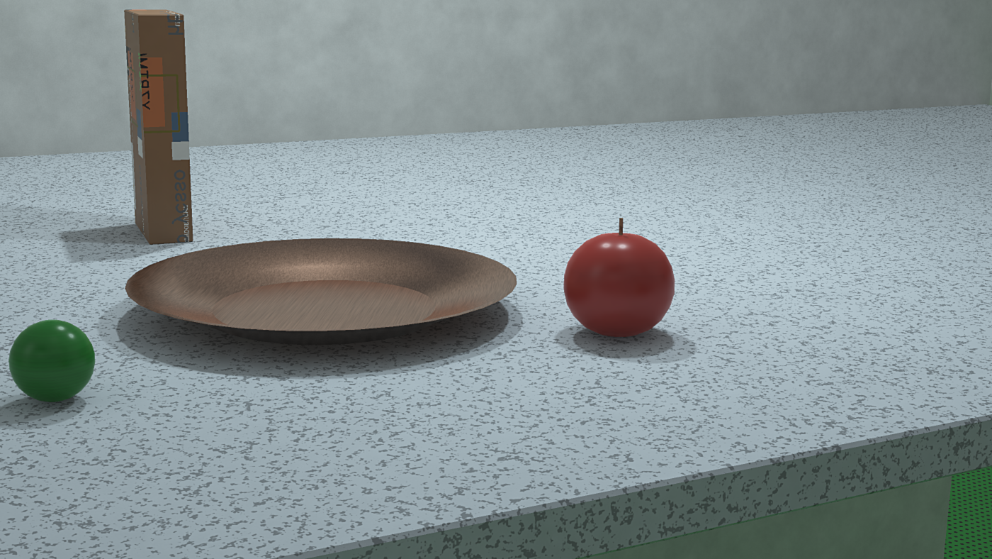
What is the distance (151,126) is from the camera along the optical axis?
104.9 centimetres

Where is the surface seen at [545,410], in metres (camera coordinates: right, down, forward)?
(0.026, 0.068, 0.694)

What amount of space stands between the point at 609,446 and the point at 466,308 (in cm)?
21.6

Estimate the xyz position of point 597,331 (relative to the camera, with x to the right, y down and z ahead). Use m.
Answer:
(0.062, 0.032, 0.818)

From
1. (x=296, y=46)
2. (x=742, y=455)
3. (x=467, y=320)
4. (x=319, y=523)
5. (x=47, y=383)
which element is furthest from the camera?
(x=296, y=46)

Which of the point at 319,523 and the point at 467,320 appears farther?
the point at 467,320

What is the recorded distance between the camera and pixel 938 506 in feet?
7.75

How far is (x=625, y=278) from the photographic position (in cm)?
79.4

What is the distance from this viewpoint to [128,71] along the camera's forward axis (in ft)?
3.64

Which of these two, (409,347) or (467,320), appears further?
(467,320)

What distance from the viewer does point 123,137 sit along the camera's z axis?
61.53 inches

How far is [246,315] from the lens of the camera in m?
0.85

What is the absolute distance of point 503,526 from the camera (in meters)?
0.57

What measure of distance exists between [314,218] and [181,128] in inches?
6.63

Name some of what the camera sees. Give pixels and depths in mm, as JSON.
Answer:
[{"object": "box", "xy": [159, 125], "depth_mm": 1050}]

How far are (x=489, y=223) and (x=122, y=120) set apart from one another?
0.59 m

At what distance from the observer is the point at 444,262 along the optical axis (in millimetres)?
947

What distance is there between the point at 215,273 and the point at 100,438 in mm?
290
